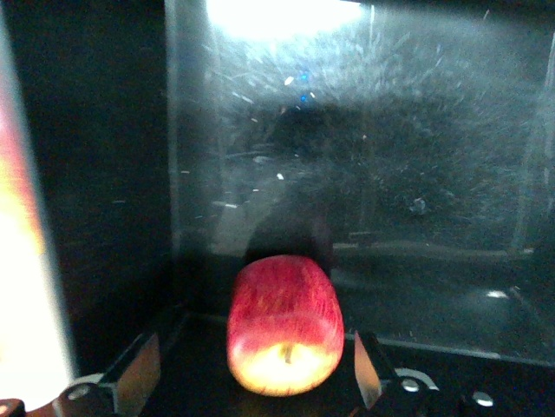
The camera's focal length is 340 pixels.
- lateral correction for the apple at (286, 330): right
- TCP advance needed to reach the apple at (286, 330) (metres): 0.006
